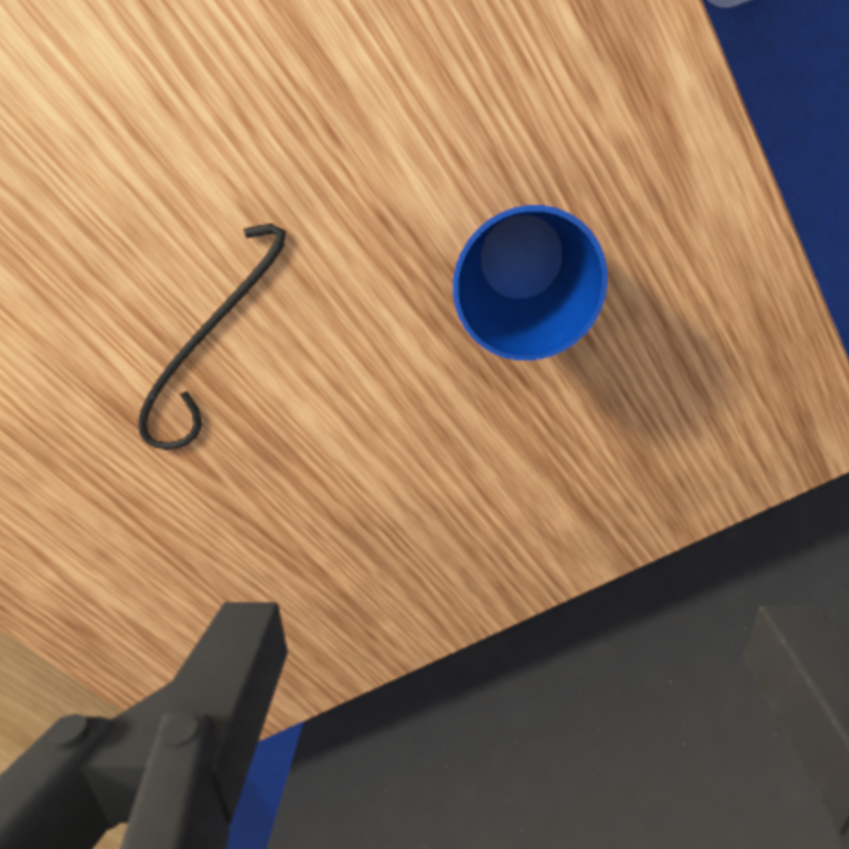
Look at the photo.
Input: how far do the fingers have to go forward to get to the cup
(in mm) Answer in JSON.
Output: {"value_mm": 334}
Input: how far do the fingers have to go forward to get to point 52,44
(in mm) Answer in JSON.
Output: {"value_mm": 343}
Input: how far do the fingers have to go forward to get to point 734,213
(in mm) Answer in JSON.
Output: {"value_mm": 332}
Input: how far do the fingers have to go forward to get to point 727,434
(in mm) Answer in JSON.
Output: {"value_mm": 336}
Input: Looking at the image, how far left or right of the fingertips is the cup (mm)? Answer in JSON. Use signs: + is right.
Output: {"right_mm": 38}
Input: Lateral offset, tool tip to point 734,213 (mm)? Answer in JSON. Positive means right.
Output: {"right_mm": 165}
